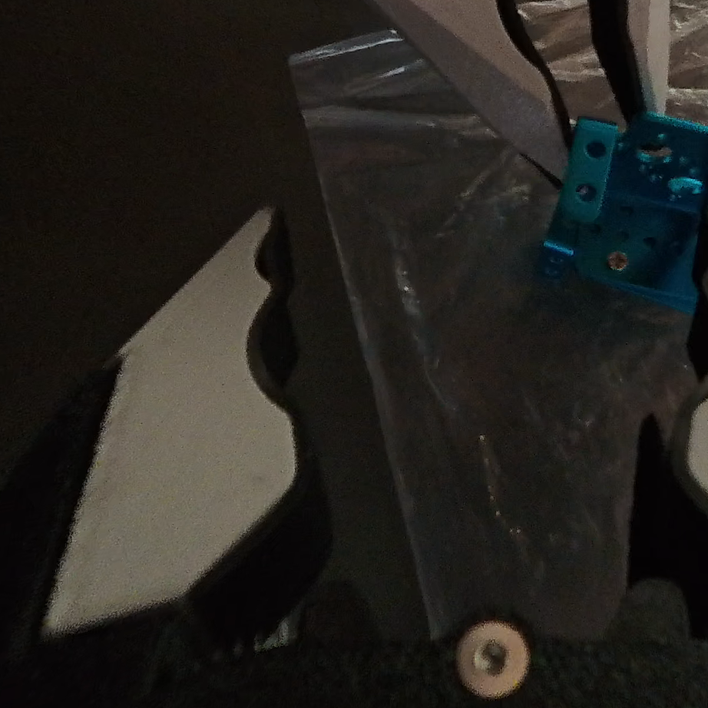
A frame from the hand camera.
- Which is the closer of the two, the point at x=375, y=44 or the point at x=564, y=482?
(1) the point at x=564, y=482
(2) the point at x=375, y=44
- (1) the point at x=564, y=482
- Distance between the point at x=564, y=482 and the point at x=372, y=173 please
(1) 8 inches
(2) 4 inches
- (2) 4 inches
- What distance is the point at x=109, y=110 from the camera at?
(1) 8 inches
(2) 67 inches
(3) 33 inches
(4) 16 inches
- (1) 8 inches
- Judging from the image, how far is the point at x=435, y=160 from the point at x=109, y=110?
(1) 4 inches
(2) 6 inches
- (1) 4 inches
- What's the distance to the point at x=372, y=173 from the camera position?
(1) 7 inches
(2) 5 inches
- (1) 7 inches
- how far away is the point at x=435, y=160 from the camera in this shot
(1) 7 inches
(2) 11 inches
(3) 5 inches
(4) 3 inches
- (1) 7 inches
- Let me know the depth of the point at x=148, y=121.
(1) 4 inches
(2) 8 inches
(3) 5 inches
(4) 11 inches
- (2) 8 inches
